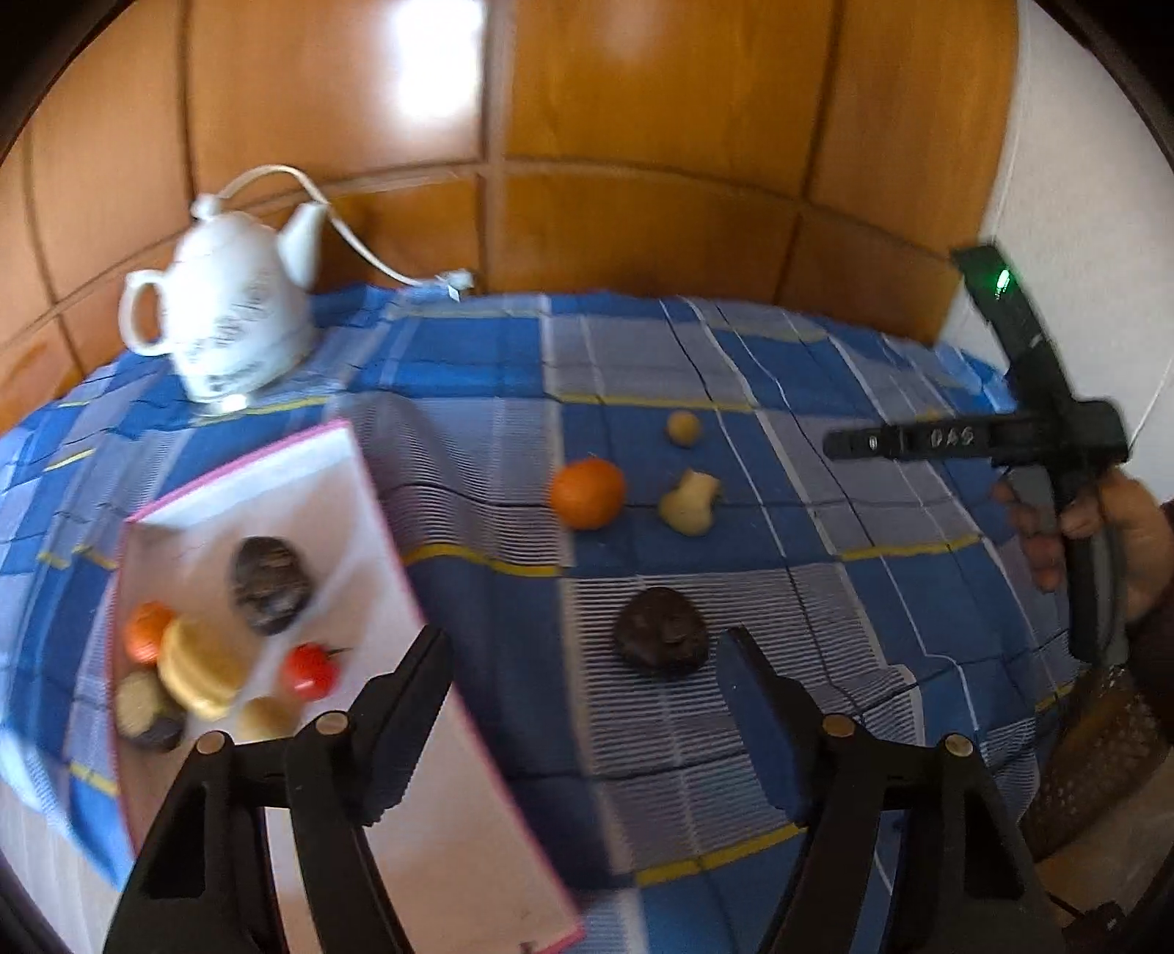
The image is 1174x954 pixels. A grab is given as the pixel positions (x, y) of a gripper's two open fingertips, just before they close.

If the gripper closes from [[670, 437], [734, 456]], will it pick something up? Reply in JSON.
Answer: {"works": false, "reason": "slips"}

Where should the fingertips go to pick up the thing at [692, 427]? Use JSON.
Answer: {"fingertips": [[659, 432], [704, 430]]}

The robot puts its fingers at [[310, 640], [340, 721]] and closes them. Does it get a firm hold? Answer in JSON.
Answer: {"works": true}

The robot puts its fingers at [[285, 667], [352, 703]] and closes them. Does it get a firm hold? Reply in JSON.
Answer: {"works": true}

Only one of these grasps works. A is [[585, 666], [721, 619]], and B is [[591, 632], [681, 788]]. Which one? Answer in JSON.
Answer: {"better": "A", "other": "slips"}

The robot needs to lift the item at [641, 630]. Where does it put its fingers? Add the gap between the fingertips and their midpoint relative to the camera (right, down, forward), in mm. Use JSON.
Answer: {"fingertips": [[597, 611], [724, 675]], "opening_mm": 69, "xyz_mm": [36, 62, 203]}

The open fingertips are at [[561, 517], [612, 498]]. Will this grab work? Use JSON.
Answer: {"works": false, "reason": "too_narrow"}

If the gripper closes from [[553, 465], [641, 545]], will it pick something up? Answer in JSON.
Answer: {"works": true}

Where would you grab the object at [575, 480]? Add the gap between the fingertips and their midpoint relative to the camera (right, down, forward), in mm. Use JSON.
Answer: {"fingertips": [[536, 527], [633, 489]], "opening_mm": 64, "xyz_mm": [2, -2, 253]}

